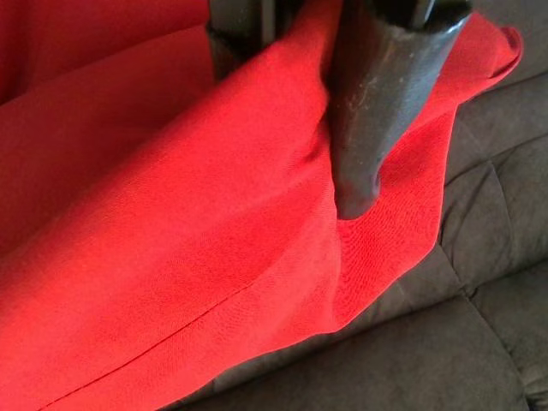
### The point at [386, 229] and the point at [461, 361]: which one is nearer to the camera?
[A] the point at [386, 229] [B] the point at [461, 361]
[A]

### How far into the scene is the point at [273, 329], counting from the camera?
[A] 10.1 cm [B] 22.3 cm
[A]

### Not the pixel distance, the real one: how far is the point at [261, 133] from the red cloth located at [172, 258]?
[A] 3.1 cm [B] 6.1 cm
[A]

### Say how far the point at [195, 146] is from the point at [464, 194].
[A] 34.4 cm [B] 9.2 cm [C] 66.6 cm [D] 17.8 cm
[C]

